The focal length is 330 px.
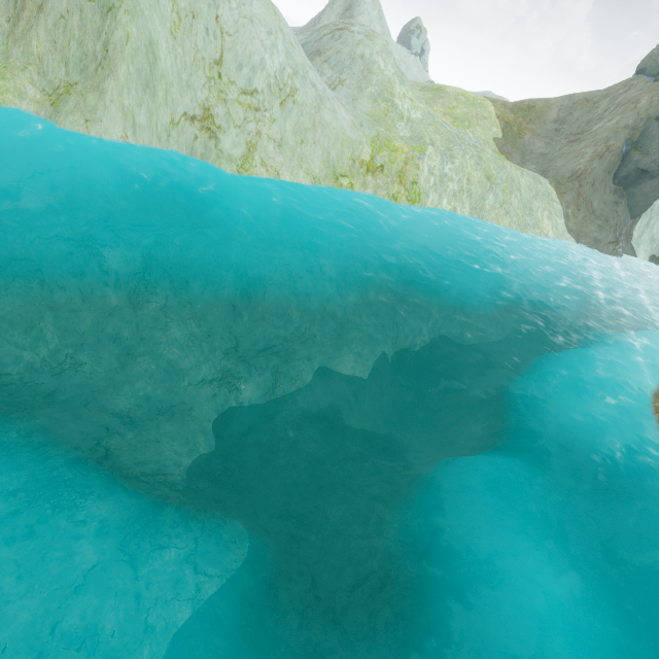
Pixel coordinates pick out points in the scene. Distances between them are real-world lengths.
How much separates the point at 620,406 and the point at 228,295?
63.2ft

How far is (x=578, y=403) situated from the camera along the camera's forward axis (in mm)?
15930

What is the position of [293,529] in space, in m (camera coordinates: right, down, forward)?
(-1.27, 7.14, 11.75)

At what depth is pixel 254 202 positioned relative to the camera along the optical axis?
18.2 metres

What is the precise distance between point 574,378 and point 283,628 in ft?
57.8

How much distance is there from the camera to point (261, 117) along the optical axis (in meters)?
18.9

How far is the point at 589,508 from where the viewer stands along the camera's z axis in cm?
1097

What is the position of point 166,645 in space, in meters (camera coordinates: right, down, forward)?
(-3.27, 6.32, 6.60)

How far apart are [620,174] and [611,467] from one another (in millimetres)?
34072

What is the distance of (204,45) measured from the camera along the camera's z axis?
16641mm

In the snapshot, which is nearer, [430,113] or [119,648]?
[119,648]

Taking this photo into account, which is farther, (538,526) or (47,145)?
(47,145)

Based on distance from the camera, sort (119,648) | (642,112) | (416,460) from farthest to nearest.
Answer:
1. (642,112)
2. (416,460)
3. (119,648)

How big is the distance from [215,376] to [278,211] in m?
9.82

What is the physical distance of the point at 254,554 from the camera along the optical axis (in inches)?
368

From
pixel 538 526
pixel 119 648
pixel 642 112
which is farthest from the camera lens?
pixel 642 112

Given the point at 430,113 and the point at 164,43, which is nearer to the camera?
the point at 164,43

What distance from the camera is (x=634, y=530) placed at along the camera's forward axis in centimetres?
994

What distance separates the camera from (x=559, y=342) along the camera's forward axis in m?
27.4

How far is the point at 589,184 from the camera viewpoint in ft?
109

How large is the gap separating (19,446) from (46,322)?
6.63 meters

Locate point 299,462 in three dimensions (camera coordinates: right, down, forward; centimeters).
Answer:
(-138, 605, 1496)

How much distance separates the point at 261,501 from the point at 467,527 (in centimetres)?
771
